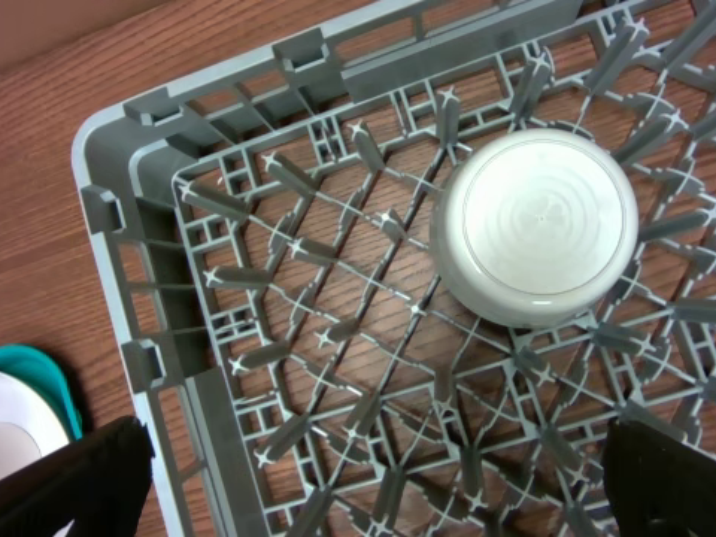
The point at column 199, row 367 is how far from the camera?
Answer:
Around 13.2 in
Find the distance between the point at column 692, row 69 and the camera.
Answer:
Around 12.2 in
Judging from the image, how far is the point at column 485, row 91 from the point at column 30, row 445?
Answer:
Around 17.2 in
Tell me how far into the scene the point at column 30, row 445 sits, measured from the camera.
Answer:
Around 15.1 in
